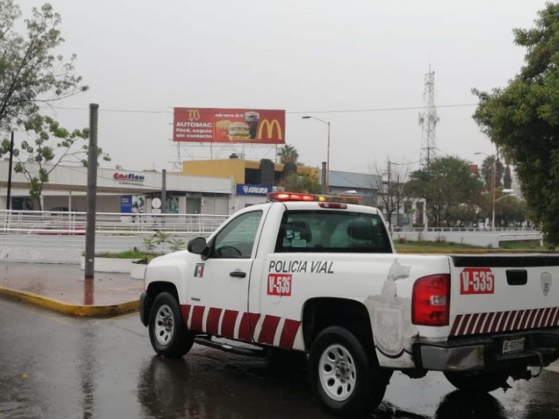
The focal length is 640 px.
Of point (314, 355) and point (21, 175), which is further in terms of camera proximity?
point (21, 175)

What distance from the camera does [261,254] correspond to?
6360 millimetres

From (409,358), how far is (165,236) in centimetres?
1353

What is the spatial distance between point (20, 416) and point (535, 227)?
10.6 meters

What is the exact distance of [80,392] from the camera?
20.3 ft

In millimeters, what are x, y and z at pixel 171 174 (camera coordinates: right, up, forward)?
(-9275, 3038, 55082)

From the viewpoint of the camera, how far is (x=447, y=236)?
150ft

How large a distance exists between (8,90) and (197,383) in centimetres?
2414

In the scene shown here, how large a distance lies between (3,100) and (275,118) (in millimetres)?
39181

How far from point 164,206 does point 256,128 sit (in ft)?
82.7

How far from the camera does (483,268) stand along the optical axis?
501cm

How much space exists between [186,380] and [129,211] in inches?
1930

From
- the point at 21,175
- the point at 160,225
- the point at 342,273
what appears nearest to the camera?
the point at 342,273

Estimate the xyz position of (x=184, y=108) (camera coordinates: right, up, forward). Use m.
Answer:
(-9.52, 10.08, 64.53)

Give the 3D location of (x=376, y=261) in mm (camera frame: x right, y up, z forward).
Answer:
(781, -416, 5172)

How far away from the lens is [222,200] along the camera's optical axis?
58739 mm

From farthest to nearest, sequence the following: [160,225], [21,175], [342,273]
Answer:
[21,175] > [160,225] > [342,273]

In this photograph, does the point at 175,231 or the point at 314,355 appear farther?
the point at 175,231

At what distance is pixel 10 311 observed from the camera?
10942 millimetres

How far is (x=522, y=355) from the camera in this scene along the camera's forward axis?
17.3 feet

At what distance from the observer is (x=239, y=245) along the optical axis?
6.82 metres

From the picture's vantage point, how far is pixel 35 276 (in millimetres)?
15189
